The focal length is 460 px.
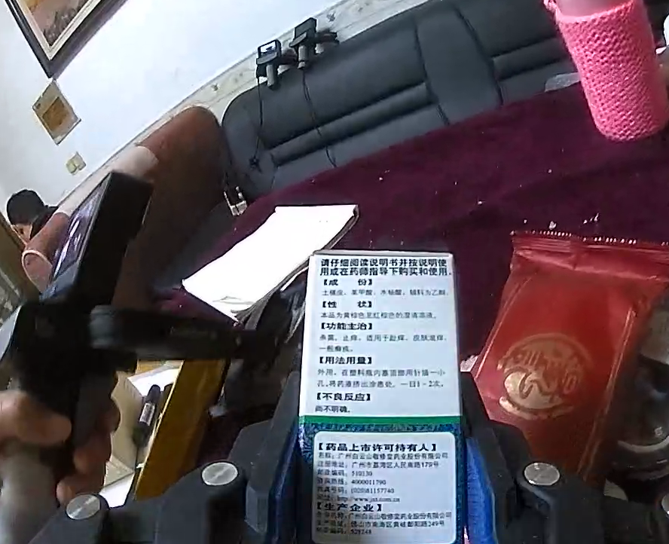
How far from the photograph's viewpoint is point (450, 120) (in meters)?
1.215

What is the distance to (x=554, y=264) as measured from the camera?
0.620 ft

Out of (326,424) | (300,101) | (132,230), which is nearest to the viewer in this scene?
(326,424)

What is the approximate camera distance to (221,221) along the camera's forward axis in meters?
1.541

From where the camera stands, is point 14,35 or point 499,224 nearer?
point 499,224

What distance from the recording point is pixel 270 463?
8.2 centimetres

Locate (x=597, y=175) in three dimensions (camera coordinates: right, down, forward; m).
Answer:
(0.202, -0.075, 0.312)

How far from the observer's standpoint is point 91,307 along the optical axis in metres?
0.198

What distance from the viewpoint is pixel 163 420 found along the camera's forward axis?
300 mm

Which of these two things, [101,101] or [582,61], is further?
[101,101]

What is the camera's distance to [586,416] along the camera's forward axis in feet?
0.437

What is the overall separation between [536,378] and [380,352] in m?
0.085

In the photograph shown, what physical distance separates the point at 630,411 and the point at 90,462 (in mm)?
242

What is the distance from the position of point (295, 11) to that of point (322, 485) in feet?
5.432

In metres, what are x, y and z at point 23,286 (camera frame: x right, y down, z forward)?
(-2.123, 0.101, 2.642)

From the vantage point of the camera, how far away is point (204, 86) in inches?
67.54

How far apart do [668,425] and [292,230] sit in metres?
0.441

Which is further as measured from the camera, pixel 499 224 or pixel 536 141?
pixel 536 141

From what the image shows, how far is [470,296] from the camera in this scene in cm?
29.5

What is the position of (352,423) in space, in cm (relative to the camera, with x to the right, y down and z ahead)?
(0.3, 3.1, 9.2)

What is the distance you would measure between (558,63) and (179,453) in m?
1.232

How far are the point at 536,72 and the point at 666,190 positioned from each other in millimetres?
993

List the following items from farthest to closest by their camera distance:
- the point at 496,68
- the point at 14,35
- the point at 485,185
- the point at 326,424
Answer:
the point at 14,35 > the point at 496,68 > the point at 485,185 > the point at 326,424
